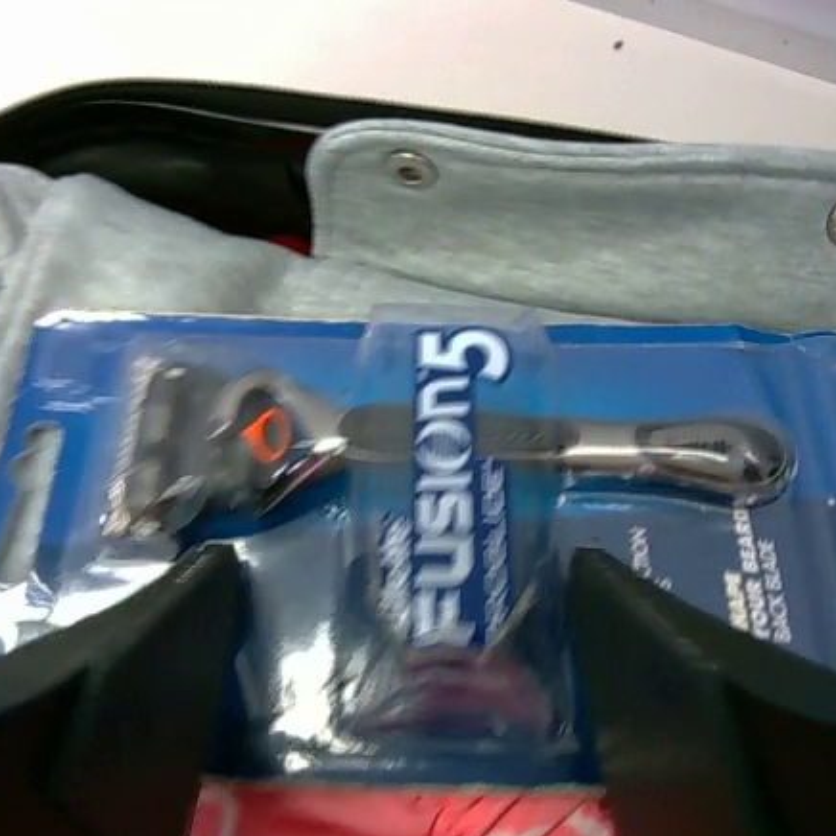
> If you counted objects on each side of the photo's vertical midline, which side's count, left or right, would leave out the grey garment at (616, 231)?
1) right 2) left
2
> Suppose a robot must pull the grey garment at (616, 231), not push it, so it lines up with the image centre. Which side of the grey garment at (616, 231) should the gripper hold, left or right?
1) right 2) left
2
